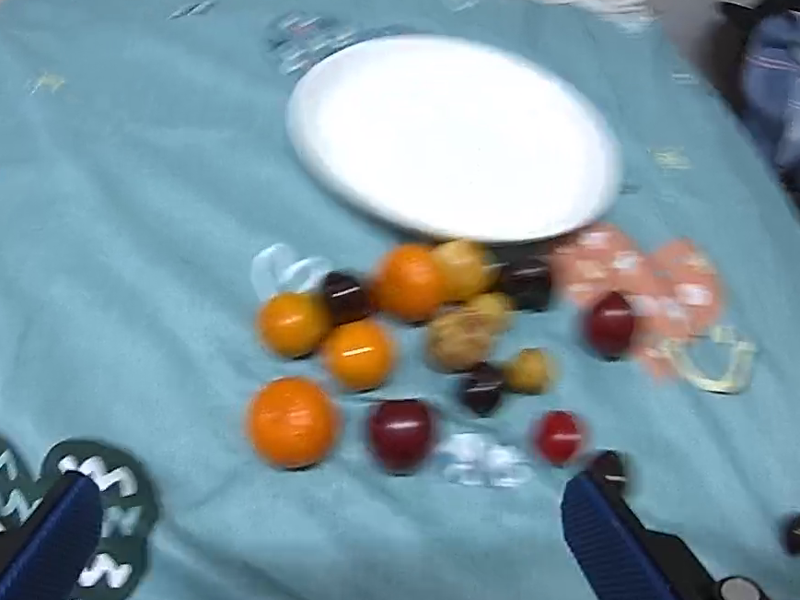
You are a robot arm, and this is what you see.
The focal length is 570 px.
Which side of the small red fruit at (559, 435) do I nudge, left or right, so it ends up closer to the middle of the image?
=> right
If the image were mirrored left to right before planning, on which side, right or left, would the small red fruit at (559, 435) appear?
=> left
